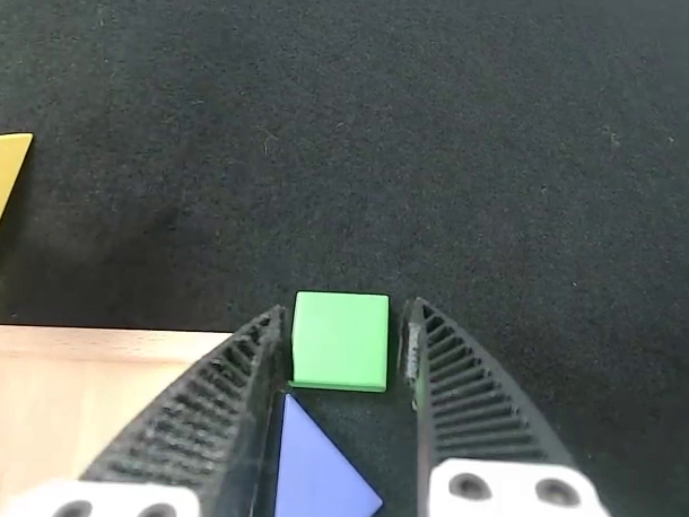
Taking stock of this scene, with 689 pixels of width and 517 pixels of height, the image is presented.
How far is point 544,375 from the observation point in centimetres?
19.4

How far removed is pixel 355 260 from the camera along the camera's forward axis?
21.4 centimetres

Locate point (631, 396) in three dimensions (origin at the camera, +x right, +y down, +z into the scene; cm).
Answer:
(10.5, 5.1, 19.1)

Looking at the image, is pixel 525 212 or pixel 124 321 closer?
pixel 124 321

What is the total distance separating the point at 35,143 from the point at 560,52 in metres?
0.265

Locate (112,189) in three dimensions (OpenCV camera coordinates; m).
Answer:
(-0.103, -0.031, 0.227)

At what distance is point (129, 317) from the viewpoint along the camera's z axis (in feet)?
0.659

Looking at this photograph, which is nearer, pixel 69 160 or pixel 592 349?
pixel 592 349

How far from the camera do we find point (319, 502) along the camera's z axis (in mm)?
169

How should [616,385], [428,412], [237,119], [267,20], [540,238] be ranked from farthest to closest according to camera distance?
[267,20] > [237,119] > [540,238] > [616,385] > [428,412]

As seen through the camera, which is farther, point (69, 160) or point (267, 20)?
point (267, 20)

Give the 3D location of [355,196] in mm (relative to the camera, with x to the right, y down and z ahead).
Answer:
(5, -27, 228)

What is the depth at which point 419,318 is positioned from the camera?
0.127 meters

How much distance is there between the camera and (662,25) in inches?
11.06

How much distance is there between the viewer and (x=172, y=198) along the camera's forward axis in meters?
0.226

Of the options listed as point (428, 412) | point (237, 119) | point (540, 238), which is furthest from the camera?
point (237, 119)

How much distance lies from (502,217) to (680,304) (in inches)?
3.02

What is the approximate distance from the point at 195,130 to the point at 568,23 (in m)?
0.206

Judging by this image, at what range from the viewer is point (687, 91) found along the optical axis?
0.853ft

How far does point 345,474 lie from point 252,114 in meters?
0.167

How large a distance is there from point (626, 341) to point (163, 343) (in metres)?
0.177

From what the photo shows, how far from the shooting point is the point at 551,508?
0.076 metres

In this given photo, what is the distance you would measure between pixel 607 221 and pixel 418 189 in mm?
82
